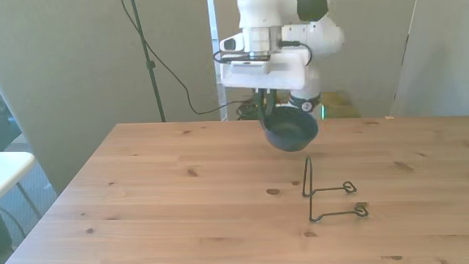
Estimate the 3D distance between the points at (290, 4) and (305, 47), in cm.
10.5
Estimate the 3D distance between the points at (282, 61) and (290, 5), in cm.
12.1
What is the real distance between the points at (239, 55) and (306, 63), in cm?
14.0
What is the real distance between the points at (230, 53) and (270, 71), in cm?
9.6
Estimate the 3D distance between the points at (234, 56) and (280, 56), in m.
0.100
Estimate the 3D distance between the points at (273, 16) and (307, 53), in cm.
9.8
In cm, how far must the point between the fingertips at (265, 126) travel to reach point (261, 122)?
1.8
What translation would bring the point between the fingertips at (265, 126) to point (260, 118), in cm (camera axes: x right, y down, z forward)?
-1.1, -1.8, -1.5
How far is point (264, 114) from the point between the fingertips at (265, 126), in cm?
3.4
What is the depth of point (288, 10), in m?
0.668
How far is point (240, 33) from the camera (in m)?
0.644
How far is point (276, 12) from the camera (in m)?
0.622
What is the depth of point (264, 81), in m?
0.678
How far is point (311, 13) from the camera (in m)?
0.655
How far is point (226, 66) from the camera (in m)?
0.703
